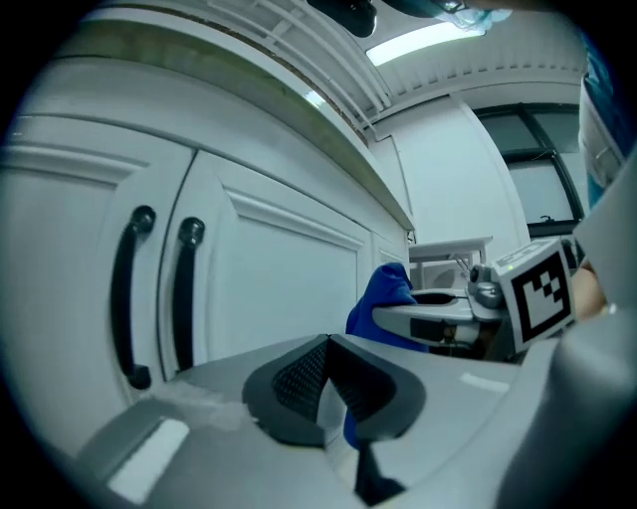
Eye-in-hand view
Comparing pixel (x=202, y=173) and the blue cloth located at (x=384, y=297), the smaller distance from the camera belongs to pixel (x=202, y=173).
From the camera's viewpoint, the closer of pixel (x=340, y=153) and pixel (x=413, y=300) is pixel (x=413, y=300).
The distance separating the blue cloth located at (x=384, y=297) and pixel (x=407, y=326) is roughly 1.5 in.
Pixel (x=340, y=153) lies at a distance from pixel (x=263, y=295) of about 9.2 in.
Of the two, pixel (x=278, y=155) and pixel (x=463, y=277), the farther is pixel (x=463, y=277).
